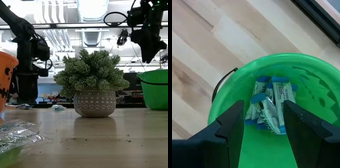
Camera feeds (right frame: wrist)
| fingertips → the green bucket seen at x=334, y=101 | 11.9 centimetres. |
